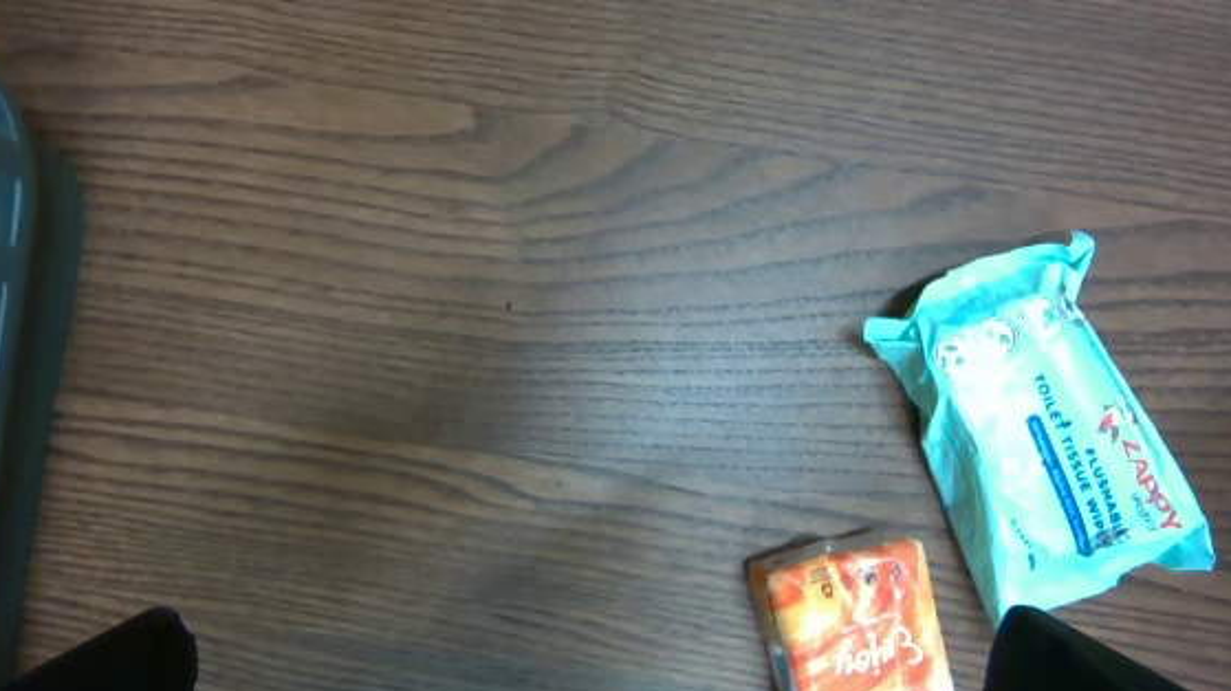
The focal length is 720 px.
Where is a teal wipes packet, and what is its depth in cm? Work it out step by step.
Position in the image: (1062, 485)
Edge pixels: (968, 264), (1101, 590)
Size in pixels = sqrt((1101 - 968)^2 + (590 - 264)^2) = 352 px
Actual size ≈ 11.5 cm
Depth = focal length * actual size / size in pixels = 720 * 11.5 / 352 = 23.5 cm
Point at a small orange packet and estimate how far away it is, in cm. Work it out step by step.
Position in the image: (842, 590)
Edge pixels: (777, 681), (943, 647)
Size in pixels = sqrt((943 - 777)^2 + (681 - 647)^2) = 169 px
Actual size ≈ 5.2 cm
Depth = focal length * actual size / size in pixels = 720 * 5.2 / 169 = 22.2 cm
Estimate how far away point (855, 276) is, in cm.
25.5
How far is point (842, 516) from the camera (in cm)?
25.3
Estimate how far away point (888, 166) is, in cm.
25.6
